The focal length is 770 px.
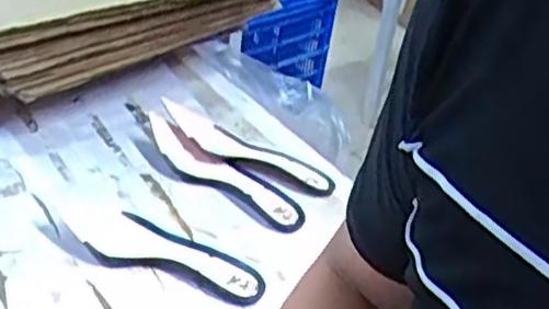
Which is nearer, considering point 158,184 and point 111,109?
point 158,184

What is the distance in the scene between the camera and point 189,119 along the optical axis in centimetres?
103.3

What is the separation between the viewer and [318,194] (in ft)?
3.155

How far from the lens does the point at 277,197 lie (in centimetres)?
93.3

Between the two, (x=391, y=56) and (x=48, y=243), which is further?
(x=391, y=56)

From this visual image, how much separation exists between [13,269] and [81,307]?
0.290ft

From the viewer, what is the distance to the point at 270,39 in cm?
183.1

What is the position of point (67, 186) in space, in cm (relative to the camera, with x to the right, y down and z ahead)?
(-25.1, 3.9, 91.9)

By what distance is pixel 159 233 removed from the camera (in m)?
0.853

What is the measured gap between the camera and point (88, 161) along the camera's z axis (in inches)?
38.56

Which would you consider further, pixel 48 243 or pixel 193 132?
pixel 193 132

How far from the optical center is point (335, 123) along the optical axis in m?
1.607

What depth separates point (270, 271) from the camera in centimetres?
83.4

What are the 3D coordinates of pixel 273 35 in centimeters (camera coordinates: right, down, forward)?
(-0.3, -28.4, 183.1)

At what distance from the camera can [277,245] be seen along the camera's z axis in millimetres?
882

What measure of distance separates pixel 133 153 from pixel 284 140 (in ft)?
0.680

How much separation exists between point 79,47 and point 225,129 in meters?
0.225

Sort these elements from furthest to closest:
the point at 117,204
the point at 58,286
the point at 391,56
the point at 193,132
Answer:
1. the point at 391,56
2. the point at 193,132
3. the point at 117,204
4. the point at 58,286

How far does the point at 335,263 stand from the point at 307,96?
113.4 cm

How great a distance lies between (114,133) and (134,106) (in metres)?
0.068

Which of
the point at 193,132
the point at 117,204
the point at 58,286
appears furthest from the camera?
the point at 193,132

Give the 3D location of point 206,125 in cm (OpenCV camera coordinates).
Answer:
(-9.3, -4.0, 104.7)

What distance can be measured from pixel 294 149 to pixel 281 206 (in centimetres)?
12.9
